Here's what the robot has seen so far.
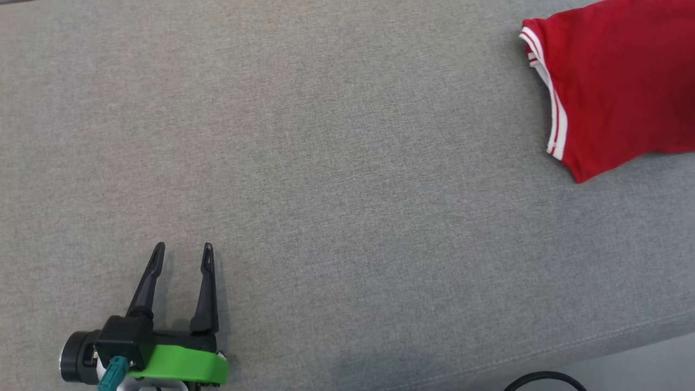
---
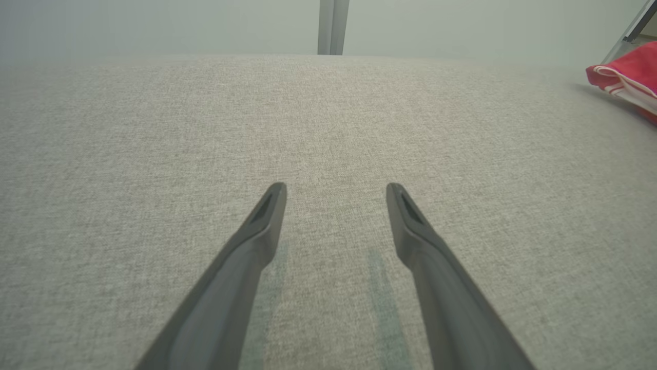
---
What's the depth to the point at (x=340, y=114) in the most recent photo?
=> 200 millimeters
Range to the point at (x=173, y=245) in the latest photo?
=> 115 millimeters
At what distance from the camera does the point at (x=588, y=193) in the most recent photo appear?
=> 168 millimeters
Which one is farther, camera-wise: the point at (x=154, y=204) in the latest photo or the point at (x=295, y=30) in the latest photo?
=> the point at (x=295, y=30) in the latest photo
